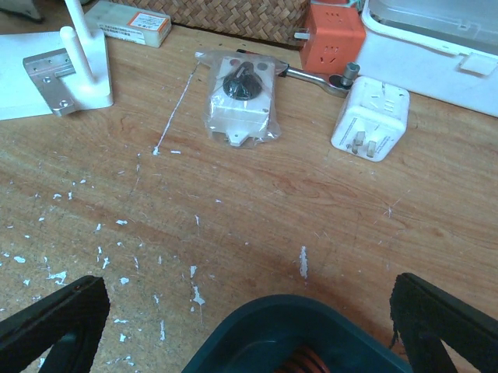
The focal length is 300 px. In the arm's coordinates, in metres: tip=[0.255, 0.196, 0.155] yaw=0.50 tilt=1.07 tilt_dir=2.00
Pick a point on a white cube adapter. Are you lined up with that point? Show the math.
White cube adapter: pixel (372, 120)
Where the gripper would land if lowered straight down: (233, 327)
Gap right in the picture ≈ 0.122 m
Gap up in the picture ≈ 0.179 m
Picture right, in the arm's axes = (cos(yaw), sin(yaw)) = (cos(0.50), sin(0.50)) = (0.878, 0.479)
Picture up, in the arm's axes = (-sin(yaw), cos(yaw)) = (-0.479, 0.878)
Move = gap right · picture right + gap up · picture up = 0.122 · (0.878, 0.479) + 0.179 · (-0.479, 0.878) = (0.021, 0.216) m
New position = tip + move = (0.255, 0.196) + (0.021, 0.216) = (0.276, 0.412) m
Length of the move = √(0.021² + 0.216²) = 0.217 m
Lined up (within 0.02 m)? 0.217 ≥ 0.02, so no
